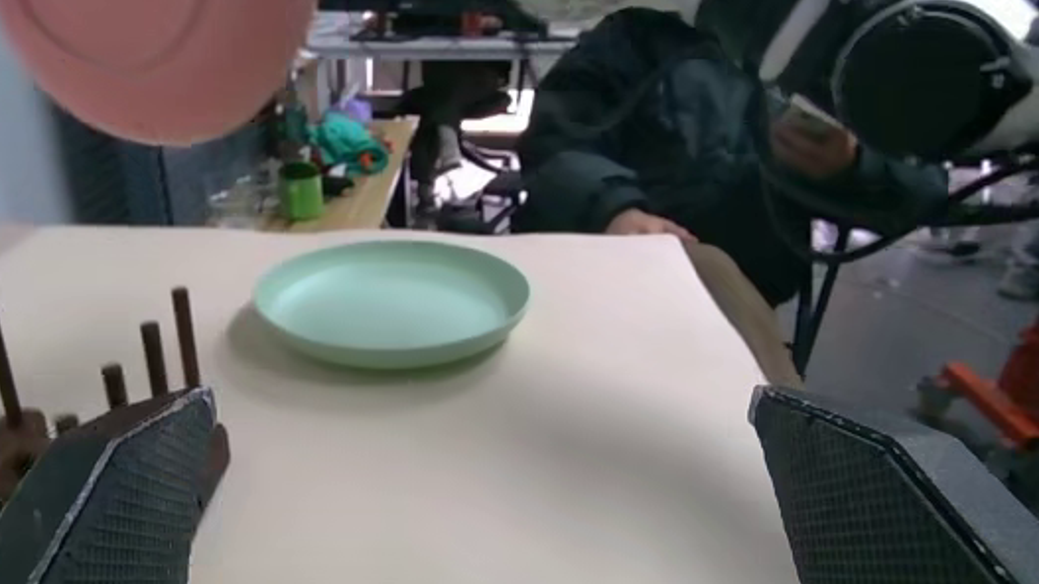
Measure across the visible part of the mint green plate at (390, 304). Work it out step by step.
Real size ≈ 18.8 cm
Edge pixels: (255, 304), (527, 304)
Size in pixels = 527 - 255 = 272 px
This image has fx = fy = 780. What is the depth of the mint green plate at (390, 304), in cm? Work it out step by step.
Distance = focal length × real size / size in pixels = 780 × 18.8 / 272 = 53.9 cm
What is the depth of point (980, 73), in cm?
28.2
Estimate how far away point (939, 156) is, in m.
0.299
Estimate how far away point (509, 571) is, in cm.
32.7
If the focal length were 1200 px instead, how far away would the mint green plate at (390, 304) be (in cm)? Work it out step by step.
Distance = focal length × real size / size in pixels = 1200 × 18.8 / 272 = 82.9 cm
